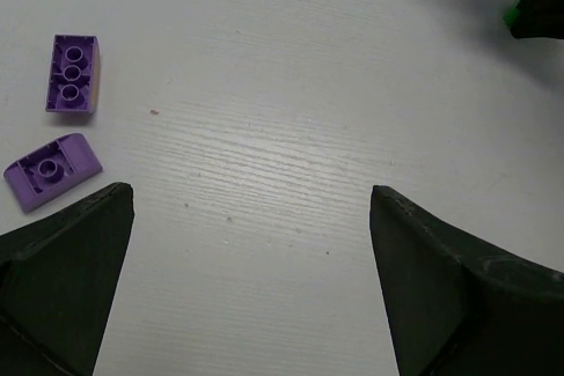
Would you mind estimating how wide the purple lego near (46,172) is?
Around 37mm across.
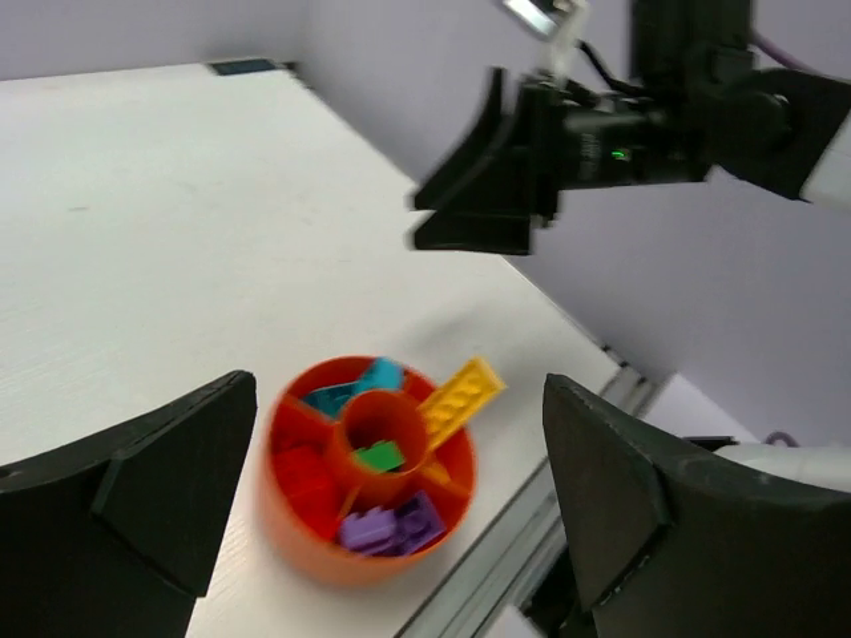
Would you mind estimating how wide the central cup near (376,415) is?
Around 72mm across.
